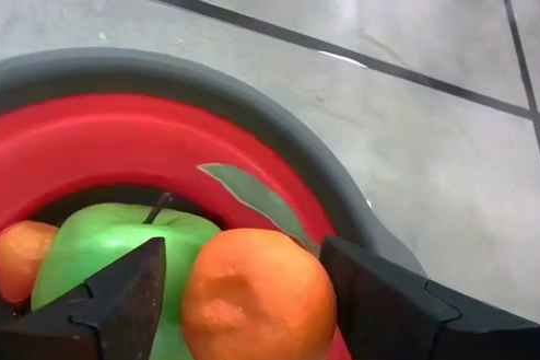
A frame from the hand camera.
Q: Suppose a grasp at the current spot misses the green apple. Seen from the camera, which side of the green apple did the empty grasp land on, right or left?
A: right
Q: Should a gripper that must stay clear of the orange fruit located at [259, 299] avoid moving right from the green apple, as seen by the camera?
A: yes
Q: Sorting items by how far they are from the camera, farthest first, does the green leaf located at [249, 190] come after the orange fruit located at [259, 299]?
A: no
